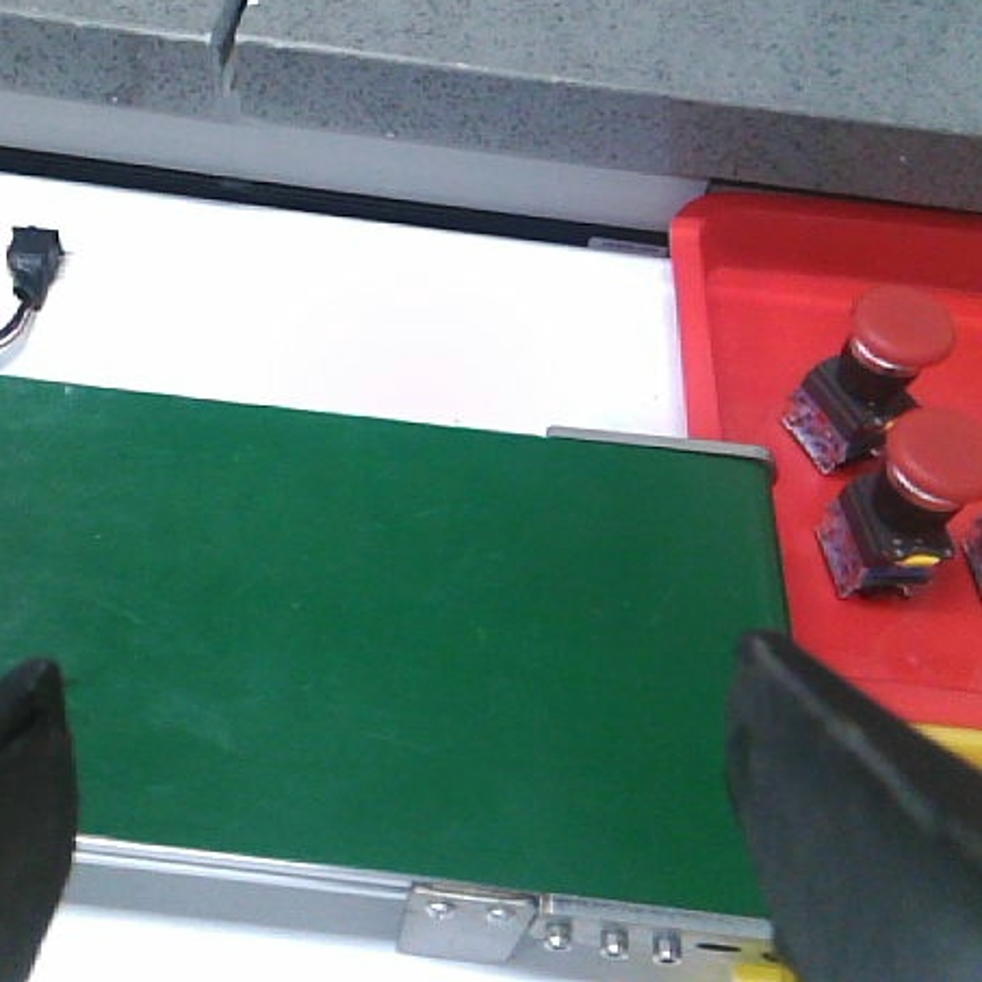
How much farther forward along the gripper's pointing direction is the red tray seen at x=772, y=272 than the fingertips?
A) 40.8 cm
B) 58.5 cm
A
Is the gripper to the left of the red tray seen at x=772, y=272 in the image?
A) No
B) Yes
B
